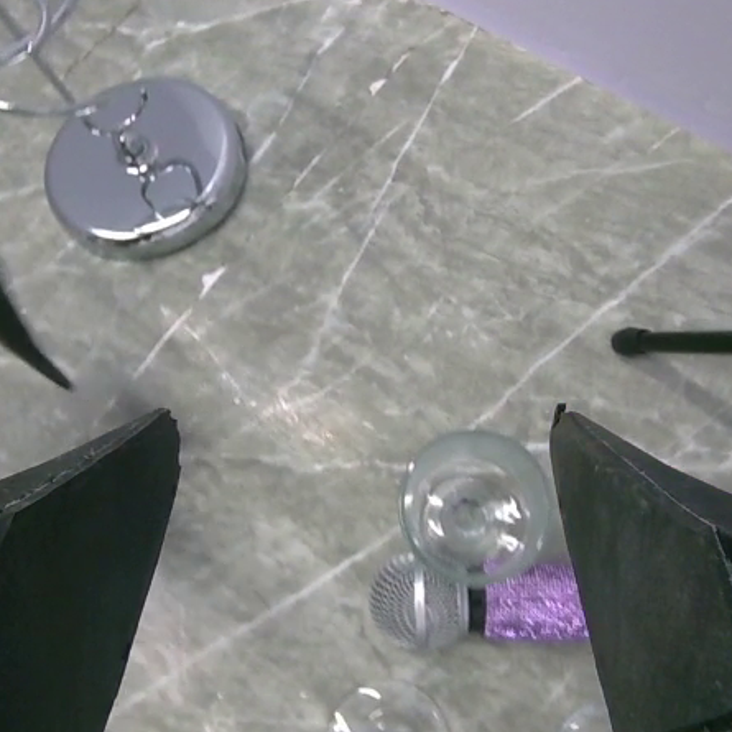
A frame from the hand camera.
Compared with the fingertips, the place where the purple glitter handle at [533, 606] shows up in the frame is lower.
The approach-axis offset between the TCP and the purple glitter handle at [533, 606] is 2.8 cm.
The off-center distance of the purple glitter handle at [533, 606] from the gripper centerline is 8.1 cm right.
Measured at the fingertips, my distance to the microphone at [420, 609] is 21.7 cm.
